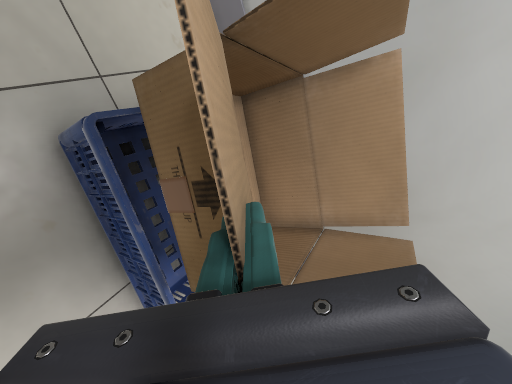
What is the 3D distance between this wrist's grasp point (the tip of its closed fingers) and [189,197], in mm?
155

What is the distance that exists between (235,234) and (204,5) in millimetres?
115

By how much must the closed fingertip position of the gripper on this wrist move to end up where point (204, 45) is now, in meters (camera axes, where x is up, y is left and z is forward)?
(0.077, 0.014, -0.059)

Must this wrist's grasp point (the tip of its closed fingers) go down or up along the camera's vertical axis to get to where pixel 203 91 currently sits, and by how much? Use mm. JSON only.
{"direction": "up", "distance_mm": 52}

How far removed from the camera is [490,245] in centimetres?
56.2

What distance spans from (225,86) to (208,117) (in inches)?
3.24

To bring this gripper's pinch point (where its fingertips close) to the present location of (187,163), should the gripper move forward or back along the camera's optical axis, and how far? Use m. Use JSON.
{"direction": "forward", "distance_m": 0.121}

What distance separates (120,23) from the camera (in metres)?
0.476

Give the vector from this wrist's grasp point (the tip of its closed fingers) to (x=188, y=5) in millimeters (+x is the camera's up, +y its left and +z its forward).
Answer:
(79, 15, -77)

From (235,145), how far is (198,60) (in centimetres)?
7.4

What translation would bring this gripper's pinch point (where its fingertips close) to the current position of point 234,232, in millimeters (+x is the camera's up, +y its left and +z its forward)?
(1, 1, -63)

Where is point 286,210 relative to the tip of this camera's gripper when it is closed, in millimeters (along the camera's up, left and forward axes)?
(-25, -75, 351)

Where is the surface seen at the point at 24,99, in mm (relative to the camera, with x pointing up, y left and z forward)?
(150, 375, 364)

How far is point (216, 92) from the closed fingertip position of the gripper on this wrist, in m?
0.079

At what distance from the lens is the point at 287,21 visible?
0.705 ft

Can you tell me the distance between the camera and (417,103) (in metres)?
0.505

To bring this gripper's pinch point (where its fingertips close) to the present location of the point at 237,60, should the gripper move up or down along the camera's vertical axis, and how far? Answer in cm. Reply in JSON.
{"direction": "up", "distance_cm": 18.0}

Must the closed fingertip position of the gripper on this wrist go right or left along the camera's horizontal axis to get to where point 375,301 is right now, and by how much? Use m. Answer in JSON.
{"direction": "right", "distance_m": 0.035}

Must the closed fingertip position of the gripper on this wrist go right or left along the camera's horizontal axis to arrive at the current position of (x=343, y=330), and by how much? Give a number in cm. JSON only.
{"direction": "right", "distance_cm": 2.6}

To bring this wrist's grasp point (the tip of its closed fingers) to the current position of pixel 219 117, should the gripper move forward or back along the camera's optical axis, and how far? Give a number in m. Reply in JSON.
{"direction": "back", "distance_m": 0.052}
